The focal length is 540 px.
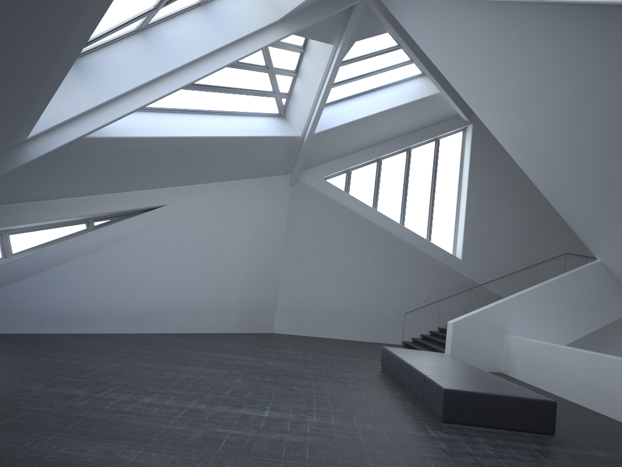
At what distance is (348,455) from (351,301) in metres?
15.5

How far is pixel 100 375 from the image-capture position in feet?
26.9

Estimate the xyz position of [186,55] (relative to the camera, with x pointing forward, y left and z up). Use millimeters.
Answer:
(12041, 2777, 3985)

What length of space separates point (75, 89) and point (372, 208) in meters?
12.9

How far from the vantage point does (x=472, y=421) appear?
23.0 feet

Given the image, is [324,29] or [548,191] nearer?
[324,29]

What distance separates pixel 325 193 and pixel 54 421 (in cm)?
1619

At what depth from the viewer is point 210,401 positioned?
732cm

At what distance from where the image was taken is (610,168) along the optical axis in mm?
11134

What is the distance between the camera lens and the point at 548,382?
12.3 meters

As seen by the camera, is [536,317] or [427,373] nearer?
[427,373]

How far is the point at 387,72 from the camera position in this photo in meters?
20.0

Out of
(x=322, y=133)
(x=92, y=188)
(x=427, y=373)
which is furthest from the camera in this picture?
(x=322, y=133)

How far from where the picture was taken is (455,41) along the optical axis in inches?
493

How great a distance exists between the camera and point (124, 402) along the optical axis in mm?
6693

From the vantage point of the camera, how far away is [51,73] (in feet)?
20.5

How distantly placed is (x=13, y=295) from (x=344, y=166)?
13000 mm

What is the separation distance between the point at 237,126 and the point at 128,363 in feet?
29.5

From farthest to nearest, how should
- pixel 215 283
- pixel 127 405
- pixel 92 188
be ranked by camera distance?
pixel 215 283 → pixel 92 188 → pixel 127 405

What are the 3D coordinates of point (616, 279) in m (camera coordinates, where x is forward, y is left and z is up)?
(17.47, -9.92, -1.49)

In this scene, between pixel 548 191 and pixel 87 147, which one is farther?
pixel 548 191

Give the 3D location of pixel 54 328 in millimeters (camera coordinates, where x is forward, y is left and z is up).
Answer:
(12551, 5980, -2215)

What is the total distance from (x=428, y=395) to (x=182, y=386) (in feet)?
12.0
